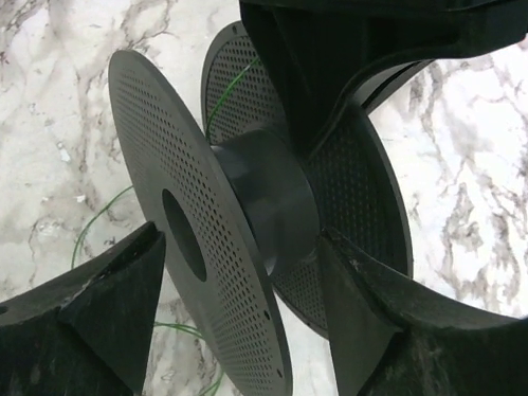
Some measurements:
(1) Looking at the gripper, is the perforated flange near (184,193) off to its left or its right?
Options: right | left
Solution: left
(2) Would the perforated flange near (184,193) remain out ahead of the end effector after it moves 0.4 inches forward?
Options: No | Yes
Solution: Yes
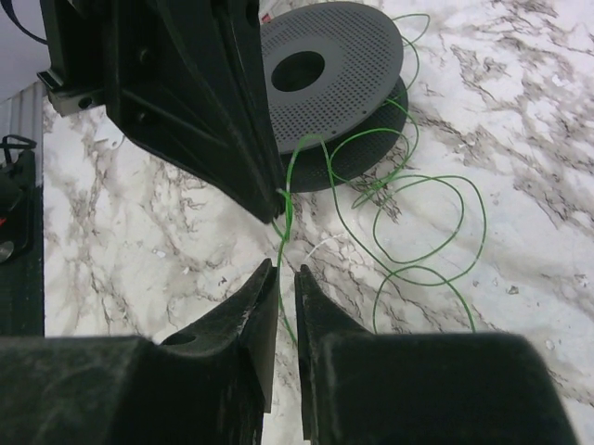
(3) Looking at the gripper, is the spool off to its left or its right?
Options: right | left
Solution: right
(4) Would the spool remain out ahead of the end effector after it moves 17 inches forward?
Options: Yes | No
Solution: No
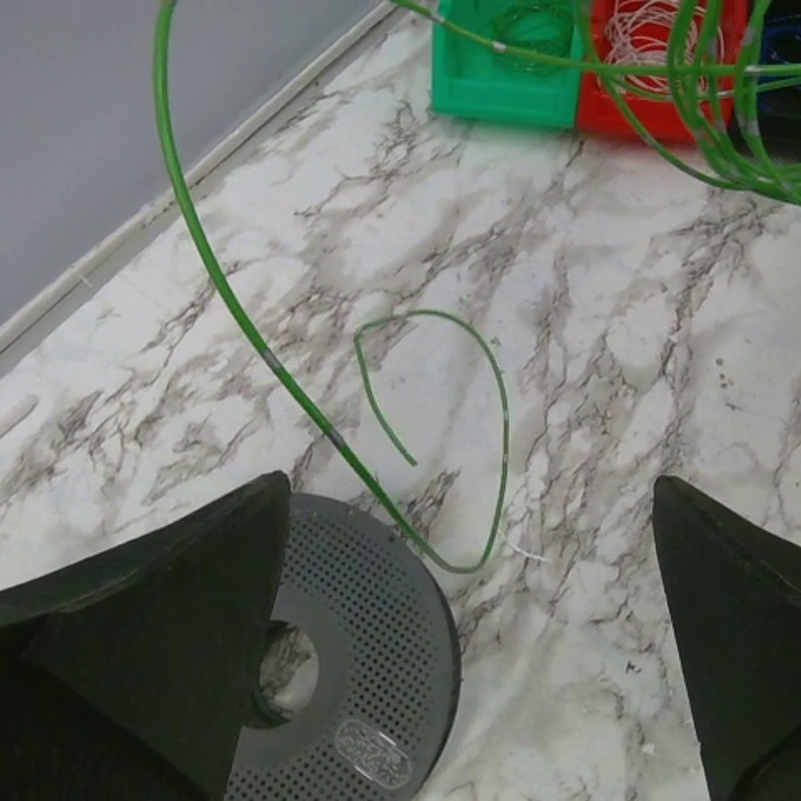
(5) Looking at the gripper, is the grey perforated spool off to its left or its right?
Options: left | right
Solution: left
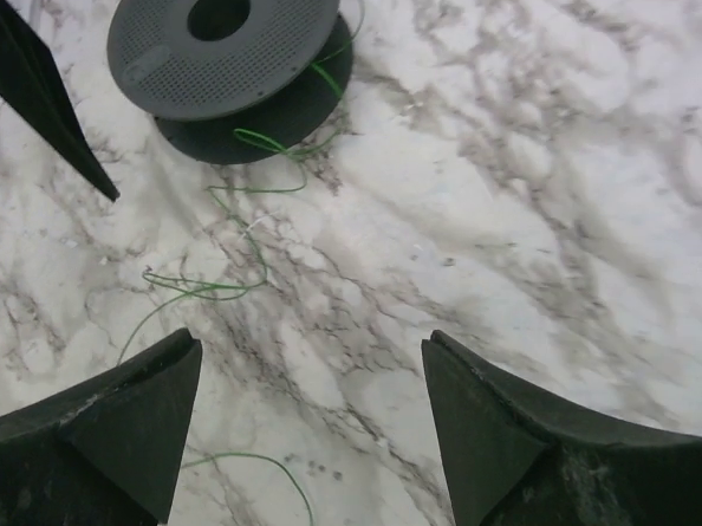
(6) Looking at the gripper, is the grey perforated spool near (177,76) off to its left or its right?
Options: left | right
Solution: left
